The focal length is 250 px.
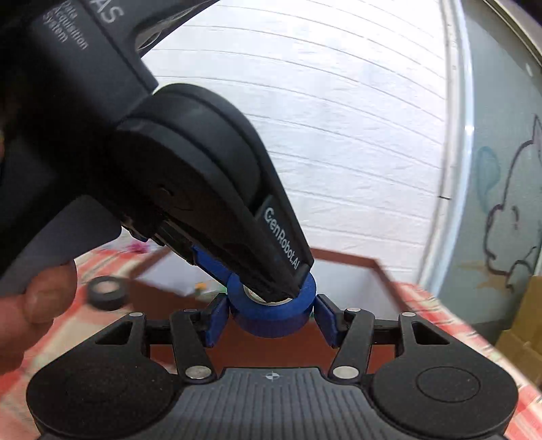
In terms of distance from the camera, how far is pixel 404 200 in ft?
1.949

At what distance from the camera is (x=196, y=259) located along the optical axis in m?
0.167

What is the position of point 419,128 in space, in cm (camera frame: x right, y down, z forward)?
(39.2, -29.8, 55.0)

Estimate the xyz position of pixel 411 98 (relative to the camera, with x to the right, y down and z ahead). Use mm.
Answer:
(368, -377, 526)

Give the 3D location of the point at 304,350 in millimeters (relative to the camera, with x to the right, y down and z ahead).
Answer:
(25, 98, 203)

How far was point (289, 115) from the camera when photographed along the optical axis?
50.9 centimetres

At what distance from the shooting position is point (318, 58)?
478 mm

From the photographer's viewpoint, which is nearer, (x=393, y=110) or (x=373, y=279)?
(x=373, y=279)

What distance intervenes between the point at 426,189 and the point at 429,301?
0.309m

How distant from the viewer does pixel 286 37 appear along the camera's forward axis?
453 mm

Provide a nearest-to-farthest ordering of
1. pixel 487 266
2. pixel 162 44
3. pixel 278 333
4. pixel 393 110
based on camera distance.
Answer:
1. pixel 278 333
2. pixel 162 44
3. pixel 393 110
4. pixel 487 266

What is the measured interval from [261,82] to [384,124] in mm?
315

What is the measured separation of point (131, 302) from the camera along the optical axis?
21.2 centimetres

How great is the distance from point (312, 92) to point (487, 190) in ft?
2.129

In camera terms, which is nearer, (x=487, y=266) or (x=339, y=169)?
(x=339, y=169)

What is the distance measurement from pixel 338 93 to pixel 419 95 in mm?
258

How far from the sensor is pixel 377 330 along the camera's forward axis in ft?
0.285

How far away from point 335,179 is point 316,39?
0.360m

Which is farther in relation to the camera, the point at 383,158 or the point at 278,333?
the point at 383,158

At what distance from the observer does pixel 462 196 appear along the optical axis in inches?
22.47

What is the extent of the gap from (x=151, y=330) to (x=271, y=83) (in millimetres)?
556

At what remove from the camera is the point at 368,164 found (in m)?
0.560

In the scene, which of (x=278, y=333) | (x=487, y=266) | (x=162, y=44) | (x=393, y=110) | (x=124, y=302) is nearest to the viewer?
(x=278, y=333)
